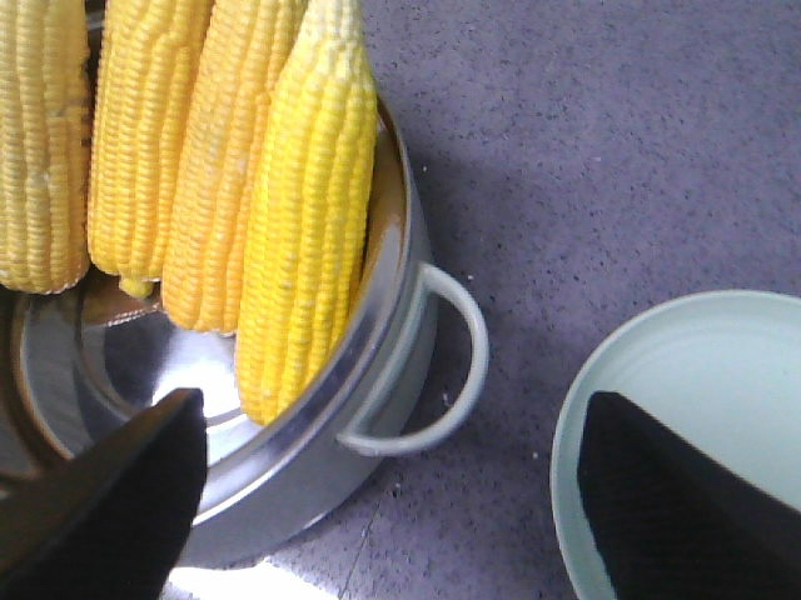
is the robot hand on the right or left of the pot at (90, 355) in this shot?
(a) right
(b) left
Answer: (a) right
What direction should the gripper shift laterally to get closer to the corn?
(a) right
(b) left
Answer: (b) left
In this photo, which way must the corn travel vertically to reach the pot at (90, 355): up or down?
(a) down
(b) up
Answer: (a) down
